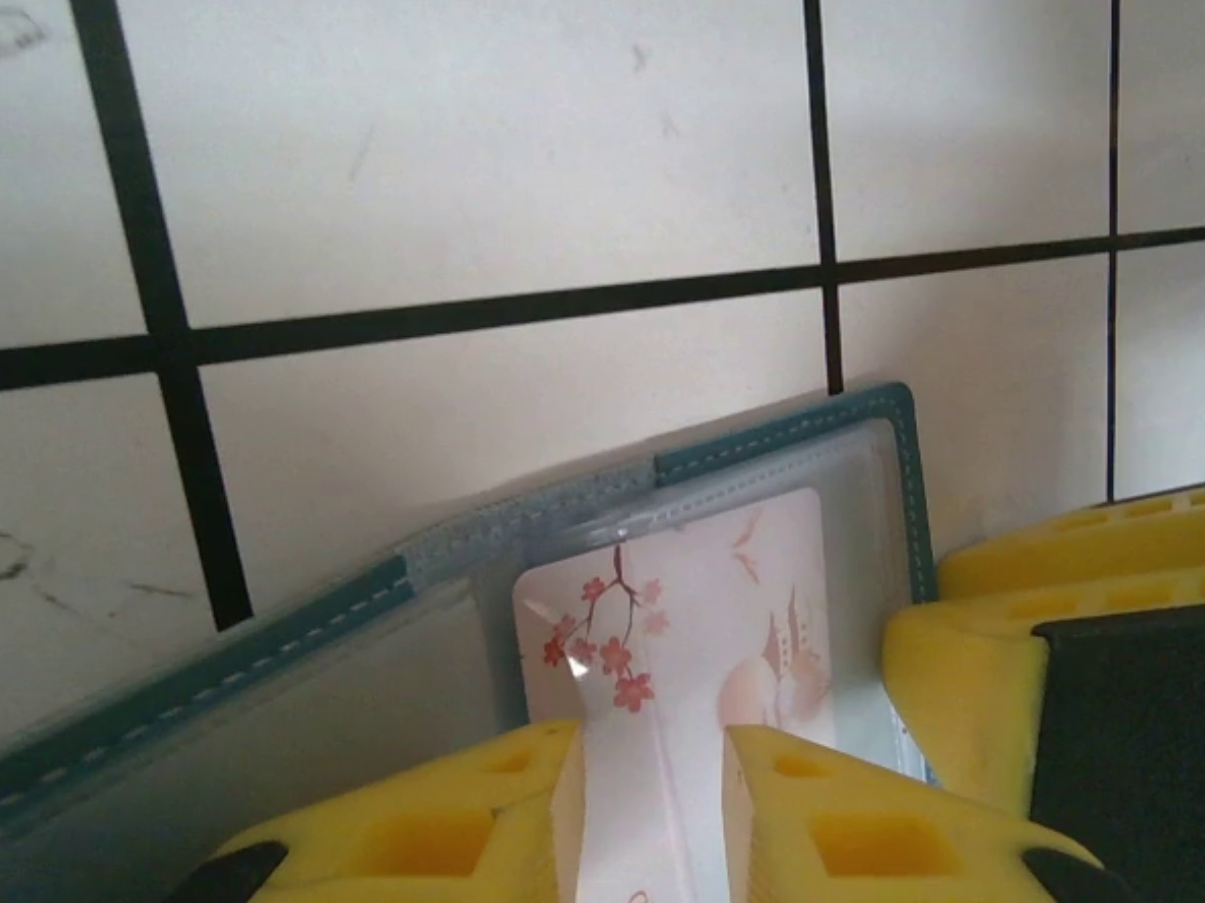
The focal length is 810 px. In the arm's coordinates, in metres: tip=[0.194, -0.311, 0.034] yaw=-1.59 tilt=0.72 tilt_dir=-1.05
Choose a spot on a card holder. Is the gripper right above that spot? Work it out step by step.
Card holder: pixel (789, 440)
Where the gripper would land: (565, 705)
Gap right in the image ~ 0.045 m
Gap up in the image ~ 0.034 m
Image right, in the arm's axes = (cos(yaw), sin(yaw)) = (cos(-1.59), sin(-1.59)) = (-0.019, -1.000)
Image up, in the arm's axes = (-sin(yaw), cos(yaw)) = (1.000, -0.019)
Move = gap right * image right + gap up * image up = 0.045 * (-0.019, -1.000) + 0.034 * (1.000, -0.019) = (0.033, -0.046) m
New position = tip + move = (0.194, -0.311) + (0.033, -0.046) = (0.227, -0.357) m
Length of the move = sqrt(0.033**2 + (-0.046)**2) = 0.057 m
Lined up (within 0.02 m)? 0.057 >= 0.02, so no
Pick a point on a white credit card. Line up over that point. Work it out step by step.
White credit card: pixel (677, 627)
Where the gripper would land: (565, 705)
Gap right in the image ~ 0.018 m
Gap up in the image ~ 0.008 m
Image right, in the arm's axes = (cos(yaw), sin(yaw)) = (cos(-1.59), sin(-1.59)) = (-0.019, -1.000)
Image up, in the arm's axes = (-sin(yaw), cos(yaw)) = (1.000, -0.019)
Move = gap right * image right + gap up * image up = 0.018 * (-0.019, -1.000) + 0.008 * (1.000, -0.019) = (0.008, -0.018) m
New position = tip + move = (0.194, -0.311) + (0.008, -0.018) = (0.202, -0.329) m
Length of the move = sqrt(0.008**2 + (-0.018)**2) = 0.01970 m
Lined up already (within 0.02 m)? 0.01970 < 0.02, so yes
